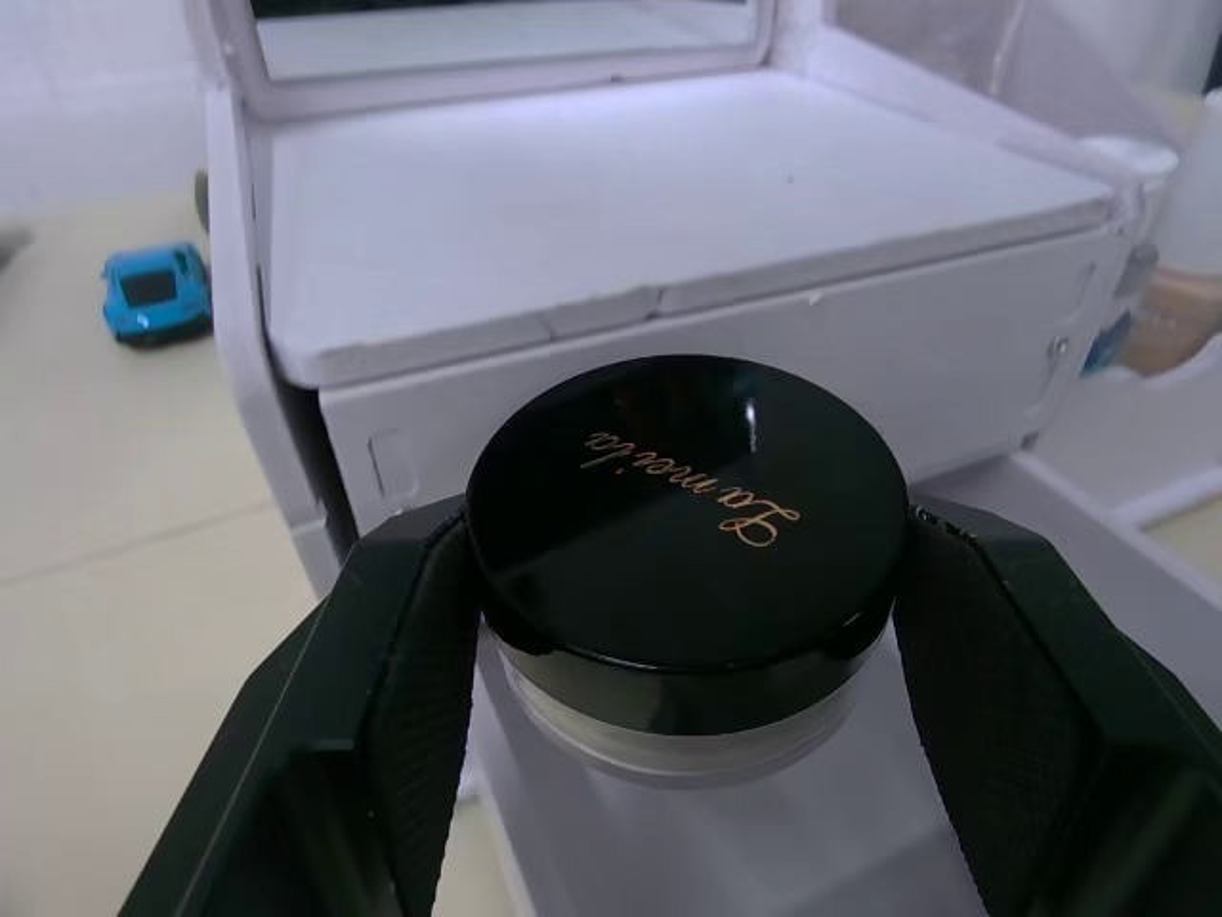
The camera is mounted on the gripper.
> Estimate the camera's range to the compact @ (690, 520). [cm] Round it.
Estimated at 8 cm.
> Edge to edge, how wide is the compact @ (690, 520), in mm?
It's about 44 mm across.
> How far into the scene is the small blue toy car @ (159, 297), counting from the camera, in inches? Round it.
The camera is 14 in from the small blue toy car @ (159, 297).
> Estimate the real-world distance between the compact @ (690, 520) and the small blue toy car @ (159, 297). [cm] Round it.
My estimate is 36 cm.
